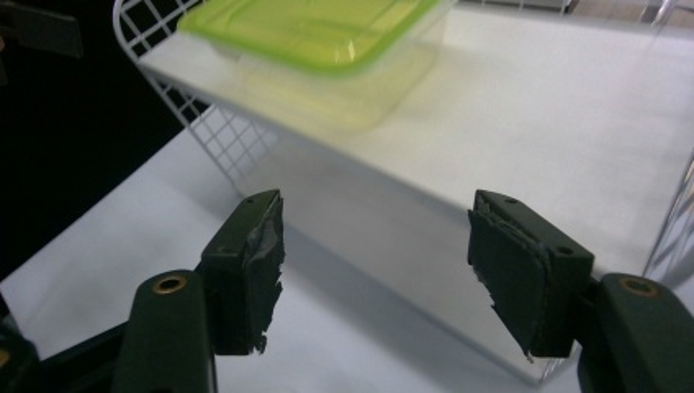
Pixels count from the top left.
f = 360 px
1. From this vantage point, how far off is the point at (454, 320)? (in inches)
12.1 in
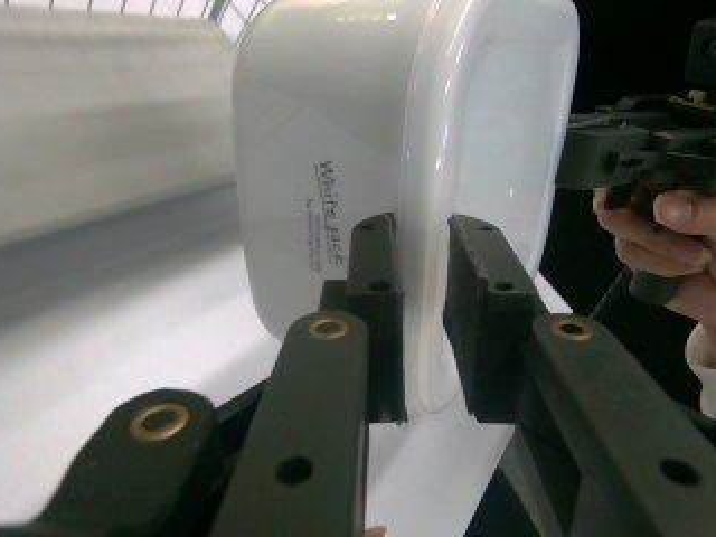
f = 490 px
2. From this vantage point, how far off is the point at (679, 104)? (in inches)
9.4 in
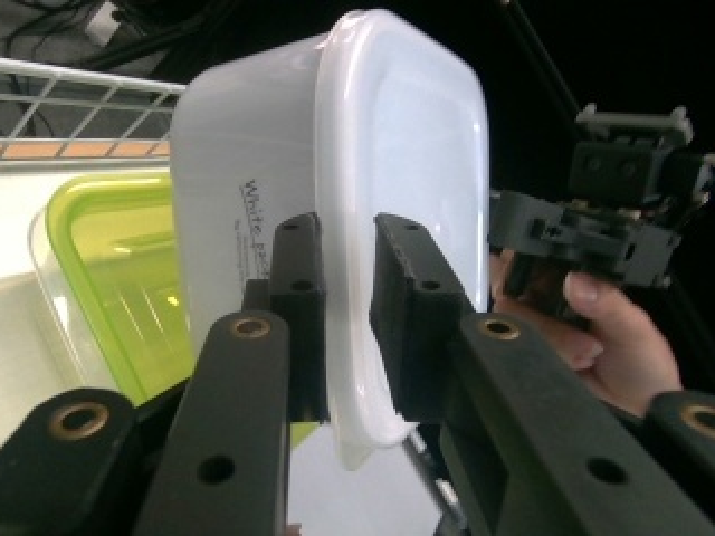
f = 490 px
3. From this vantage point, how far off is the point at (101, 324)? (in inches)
5.4 in
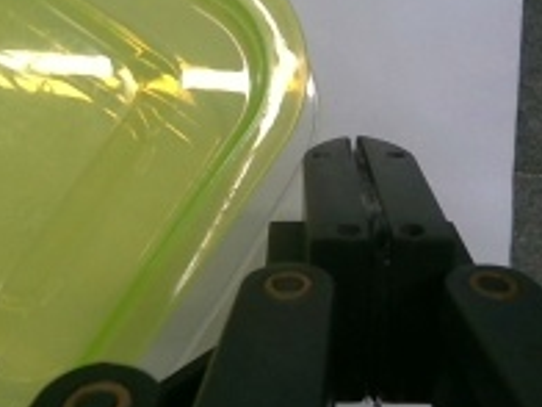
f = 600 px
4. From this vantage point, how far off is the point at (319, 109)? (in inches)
6.0 in
